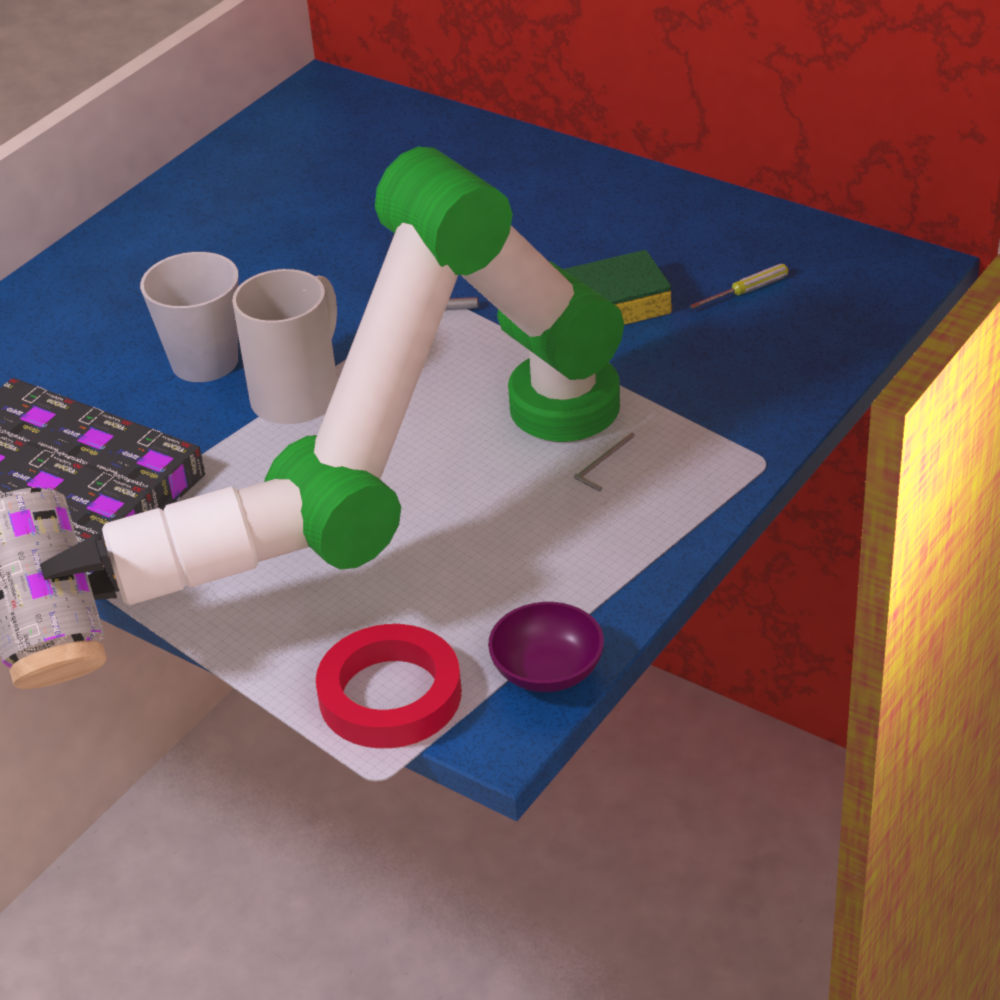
In this photo, does the surface at 567,393 lie less than 2.6 feet from the point the shot was taken from? no
Tell me how far into the scene the screwdriver at 749,283 sits, measured from the camera. Reply in plain English. The range from the camera to the screwdriver at 749,283 is 6.6 feet.
farther from camera: the jar at 38,607 than the mug at 287,347? no
What's the as-the-crow-flies distance from the jar at 38,607 to the mug at 287,347? Reply in plain English. Between the jar at 38,607 and the mug at 287,347, the distance is 1.3 feet.
Which sits further from the lens, the surface at 367,472 or the surface at 707,752? Reply in plain English. Between the surface at 367,472 and the surface at 707,752, the one that lies farther from the camera is the surface at 707,752.
Could you tell me how far apart the box at 90,458 and the screwdriver at 749,283 really are? Reply in plain English. The box at 90,458 and the screwdriver at 749,283 are 2.1 feet apart.
